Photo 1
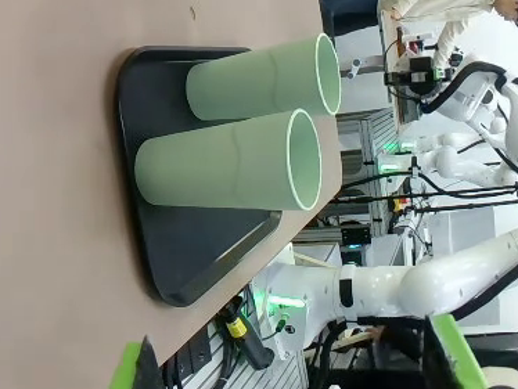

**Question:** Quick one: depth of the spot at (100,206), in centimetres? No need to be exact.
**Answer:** 42 cm

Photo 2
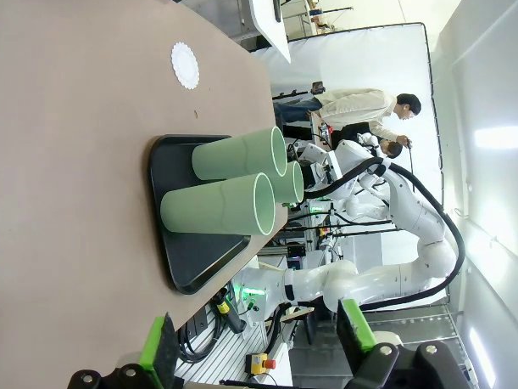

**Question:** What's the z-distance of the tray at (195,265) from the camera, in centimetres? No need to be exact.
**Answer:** 54 cm

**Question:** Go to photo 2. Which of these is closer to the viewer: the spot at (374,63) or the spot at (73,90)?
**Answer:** the spot at (73,90)

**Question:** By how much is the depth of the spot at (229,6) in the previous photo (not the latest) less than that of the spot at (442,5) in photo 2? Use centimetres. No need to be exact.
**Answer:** 272 cm

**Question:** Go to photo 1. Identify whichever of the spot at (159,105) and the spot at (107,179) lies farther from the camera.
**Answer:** the spot at (159,105)

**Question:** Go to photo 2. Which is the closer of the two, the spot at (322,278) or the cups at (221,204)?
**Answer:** the cups at (221,204)

